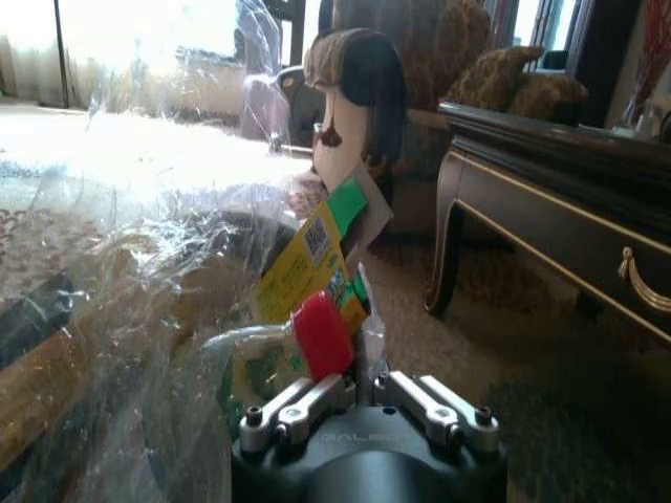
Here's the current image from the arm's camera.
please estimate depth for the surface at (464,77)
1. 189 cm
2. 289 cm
1
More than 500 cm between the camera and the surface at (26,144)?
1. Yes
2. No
2
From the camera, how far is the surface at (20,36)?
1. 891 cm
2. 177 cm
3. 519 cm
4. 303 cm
4
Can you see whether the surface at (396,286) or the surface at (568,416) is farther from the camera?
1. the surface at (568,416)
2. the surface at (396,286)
2
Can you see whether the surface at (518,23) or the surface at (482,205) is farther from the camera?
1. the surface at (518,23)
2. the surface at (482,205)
1
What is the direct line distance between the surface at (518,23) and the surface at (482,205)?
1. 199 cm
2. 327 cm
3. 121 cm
2
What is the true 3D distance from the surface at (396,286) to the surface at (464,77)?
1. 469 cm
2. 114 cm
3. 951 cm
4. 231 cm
2
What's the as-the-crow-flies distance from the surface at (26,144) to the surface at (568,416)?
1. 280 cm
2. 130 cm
1
